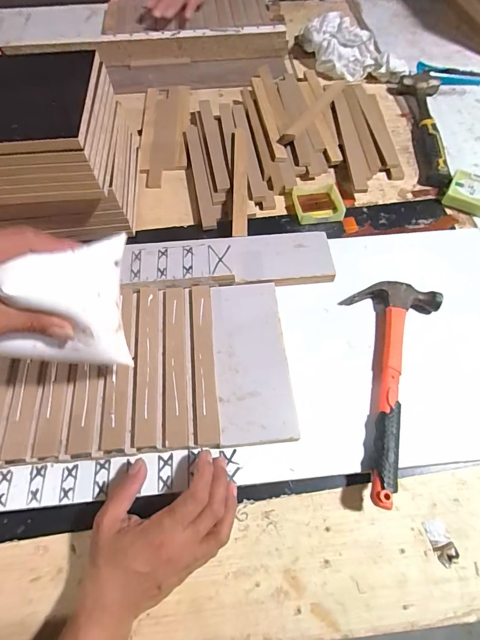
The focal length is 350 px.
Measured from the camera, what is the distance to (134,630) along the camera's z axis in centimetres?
30.9

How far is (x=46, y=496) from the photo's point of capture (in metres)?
0.342

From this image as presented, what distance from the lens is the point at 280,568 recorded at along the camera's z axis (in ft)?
1.083

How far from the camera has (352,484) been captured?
1.192 ft

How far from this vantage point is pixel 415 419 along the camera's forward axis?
0.381 m

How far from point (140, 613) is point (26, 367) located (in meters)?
0.260

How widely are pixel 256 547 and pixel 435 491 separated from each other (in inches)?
7.48

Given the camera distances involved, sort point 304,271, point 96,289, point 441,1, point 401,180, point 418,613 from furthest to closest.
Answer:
point 441,1 → point 401,180 → point 304,271 → point 418,613 → point 96,289

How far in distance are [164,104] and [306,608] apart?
789mm

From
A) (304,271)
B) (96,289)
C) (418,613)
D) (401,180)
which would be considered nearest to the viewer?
(96,289)

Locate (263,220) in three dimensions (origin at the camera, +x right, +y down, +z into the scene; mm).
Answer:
(36, -151, 539)

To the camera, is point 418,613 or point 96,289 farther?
point 418,613

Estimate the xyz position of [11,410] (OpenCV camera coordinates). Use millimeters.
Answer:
(-233, 92, 360)

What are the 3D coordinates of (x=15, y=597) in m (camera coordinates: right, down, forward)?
(-0.203, 0.251, 0.321)

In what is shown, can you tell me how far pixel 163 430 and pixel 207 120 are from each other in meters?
0.543

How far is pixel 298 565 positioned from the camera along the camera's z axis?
0.330m

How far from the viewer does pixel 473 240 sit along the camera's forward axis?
0.496 metres

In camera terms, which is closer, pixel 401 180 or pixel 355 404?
pixel 355 404

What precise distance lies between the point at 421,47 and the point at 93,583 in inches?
42.73

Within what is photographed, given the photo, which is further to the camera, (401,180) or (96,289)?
(401,180)

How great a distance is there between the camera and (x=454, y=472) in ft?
1.207

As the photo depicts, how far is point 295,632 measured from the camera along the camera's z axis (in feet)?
1.011

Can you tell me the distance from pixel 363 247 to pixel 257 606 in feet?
1.387
